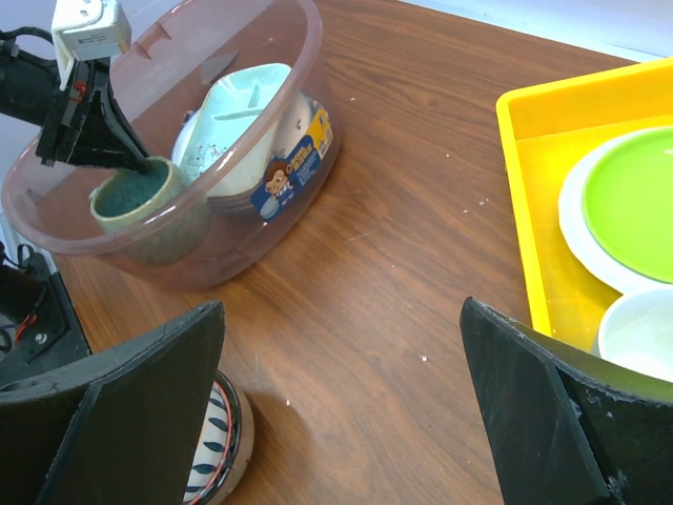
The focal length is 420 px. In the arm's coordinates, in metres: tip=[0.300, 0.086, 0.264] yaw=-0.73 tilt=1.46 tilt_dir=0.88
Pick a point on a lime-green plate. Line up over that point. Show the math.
Lime-green plate: at (627, 197)
Going straight down, the gripper lands at: (440, 433)
Offset right in the image ≈ 0.188 m
Offset up in the image ≈ 0.172 m
Image right, in the arm's axes = (cos(yaw), sin(yaw)) = (cos(-0.73), sin(-0.73)) = (0.745, -0.667)
Image up, in the arm's axes = (-sin(yaw), cos(yaw)) = (0.667, 0.745)
Move = offset right * image right + offset up * image up = 0.188 * (0.745, -0.667) + 0.172 * (0.667, 0.745) = (0.255, 0.003) m
New position = tip + move = (0.300, 0.086) + (0.255, 0.003) = (0.555, 0.089) m
Distance to move = sqrt(0.255^2 + 0.003^2) = 0.255 m
Lined up before moving (within 0.02 m)? 0.255 >= 0.02, so no
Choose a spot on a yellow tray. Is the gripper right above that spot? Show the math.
Yellow tray: at (554, 121)
Going straight down, the gripper lands at: (440, 433)
Offset right in the image ≈ 0.161 m
Offset up in the image ≈ 0.293 m
Image right, in the arm's axes = (cos(yaw), sin(yaw)) = (cos(-0.73), sin(-0.73)) = (0.745, -0.667)
Image up, in the arm's axes = (-sin(yaw), cos(yaw)) = (0.667, 0.745)
Move = offset right * image right + offset up * image up = 0.161 * (0.745, -0.667) + 0.293 * (0.667, 0.745) = (0.315, 0.111) m
New position = tip + move = (0.300, 0.086) + (0.315, 0.111) = (0.615, 0.197) m
Distance to move = sqrt(0.315^2 + 0.111^2) = 0.334 m
Lined up (within 0.02 m)? 0.334 >= 0.02, so no
